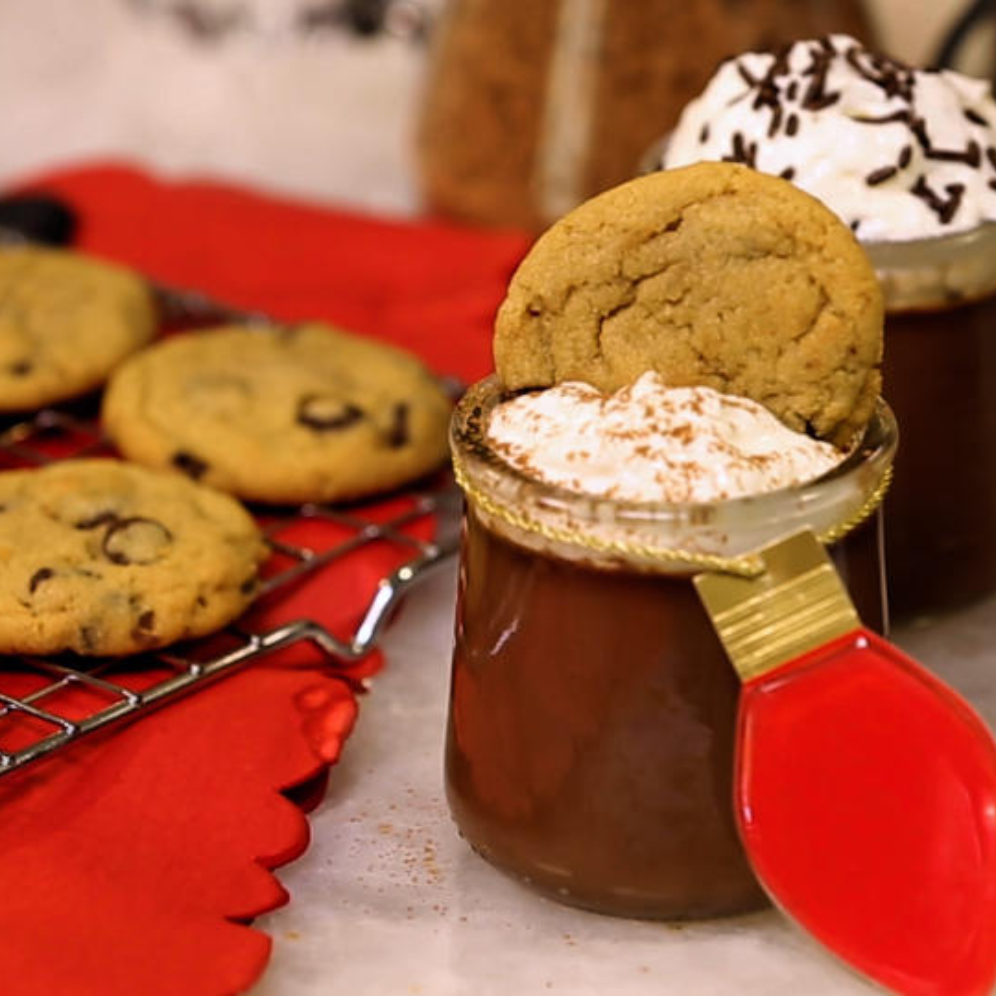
The real-world width of the small glass dessert jar seen at (618,674) is close to 69 mm.
The estimate for the length of the chocolate chip cookie seen at (703,299) is 62 mm.
Looking through the camera, the glass jar of hot chocolate seen at (932,284) is about 618 mm away.
